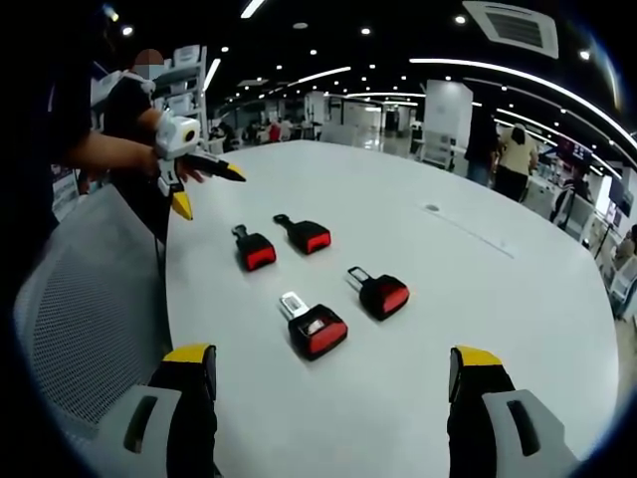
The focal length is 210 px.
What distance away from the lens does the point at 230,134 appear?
182.00 inches

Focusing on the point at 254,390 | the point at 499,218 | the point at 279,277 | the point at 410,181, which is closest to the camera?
the point at 254,390

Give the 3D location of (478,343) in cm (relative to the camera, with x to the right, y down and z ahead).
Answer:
(19.0, 11.9, 19.3)

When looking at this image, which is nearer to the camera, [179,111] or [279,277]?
[279,277]

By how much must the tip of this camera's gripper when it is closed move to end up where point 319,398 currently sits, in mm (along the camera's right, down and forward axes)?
(-9, 78, 34)

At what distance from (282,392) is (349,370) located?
0.230 feet

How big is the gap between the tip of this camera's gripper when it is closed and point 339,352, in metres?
0.092

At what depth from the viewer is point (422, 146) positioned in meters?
3.160

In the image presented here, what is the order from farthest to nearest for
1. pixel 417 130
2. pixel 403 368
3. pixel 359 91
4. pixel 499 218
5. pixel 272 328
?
pixel 359 91, pixel 417 130, pixel 499 218, pixel 272 328, pixel 403 368

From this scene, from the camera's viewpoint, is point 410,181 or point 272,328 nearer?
point 272,328

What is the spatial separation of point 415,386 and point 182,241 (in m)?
0.471

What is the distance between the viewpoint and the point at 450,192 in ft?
2.099

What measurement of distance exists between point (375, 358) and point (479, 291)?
20.7cm

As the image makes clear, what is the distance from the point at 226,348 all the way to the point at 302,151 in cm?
119.9

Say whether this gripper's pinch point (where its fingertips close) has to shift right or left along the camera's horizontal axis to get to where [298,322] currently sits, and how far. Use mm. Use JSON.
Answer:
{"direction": "left", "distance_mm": 32}

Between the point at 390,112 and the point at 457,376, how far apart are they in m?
6.944

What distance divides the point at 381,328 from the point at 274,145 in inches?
64.05

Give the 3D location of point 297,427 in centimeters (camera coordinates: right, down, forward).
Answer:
(-2.5, 15.8, 13.4)

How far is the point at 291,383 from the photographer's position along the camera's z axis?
17.1 cm

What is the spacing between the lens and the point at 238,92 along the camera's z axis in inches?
194.90

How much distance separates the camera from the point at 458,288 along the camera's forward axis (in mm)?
272

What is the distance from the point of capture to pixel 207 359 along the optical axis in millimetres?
82

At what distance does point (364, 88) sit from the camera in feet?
17.419

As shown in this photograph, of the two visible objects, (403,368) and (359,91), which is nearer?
(403,368)

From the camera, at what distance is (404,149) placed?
4.804m

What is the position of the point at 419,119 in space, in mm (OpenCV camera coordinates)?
(2689, -3648, 4818)

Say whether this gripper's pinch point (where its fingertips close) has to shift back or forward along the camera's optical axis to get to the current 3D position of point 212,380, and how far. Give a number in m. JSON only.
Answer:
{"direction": "back", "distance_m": 0.046}
